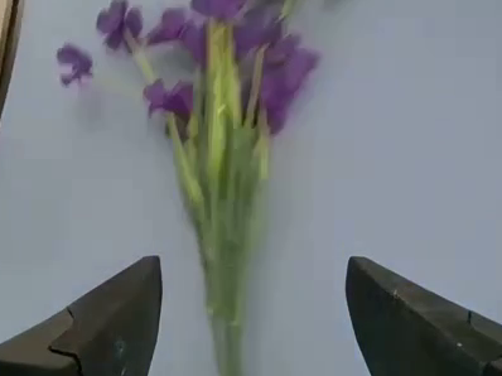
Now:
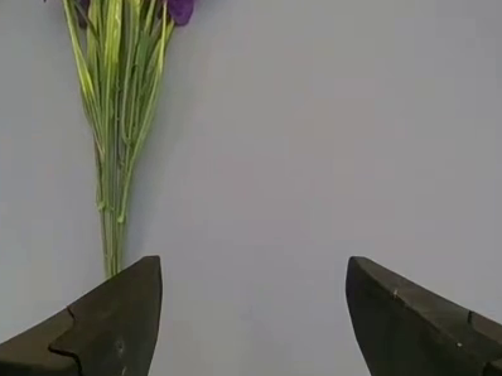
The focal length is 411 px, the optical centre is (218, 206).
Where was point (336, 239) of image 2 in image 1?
hidden
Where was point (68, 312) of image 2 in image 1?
on the gripper
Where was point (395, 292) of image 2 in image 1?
on the gripper
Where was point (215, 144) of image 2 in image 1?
[325, 244]
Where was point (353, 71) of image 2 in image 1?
[462, 160]
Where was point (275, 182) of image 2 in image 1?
hidden
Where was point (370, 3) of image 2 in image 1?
[465, 95]
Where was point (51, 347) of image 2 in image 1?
on the gripper
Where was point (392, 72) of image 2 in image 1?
out of view
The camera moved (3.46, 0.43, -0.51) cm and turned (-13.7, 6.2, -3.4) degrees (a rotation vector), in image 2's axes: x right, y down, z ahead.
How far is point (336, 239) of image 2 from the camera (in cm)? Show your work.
Same point in image 1: hidden, so can't triangulate
Depth ≈ 21.0 cm
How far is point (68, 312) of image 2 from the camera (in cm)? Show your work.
Same point in image 1: it moves with the camera, so can't triangulate
Depth ≈ 7.3 cm
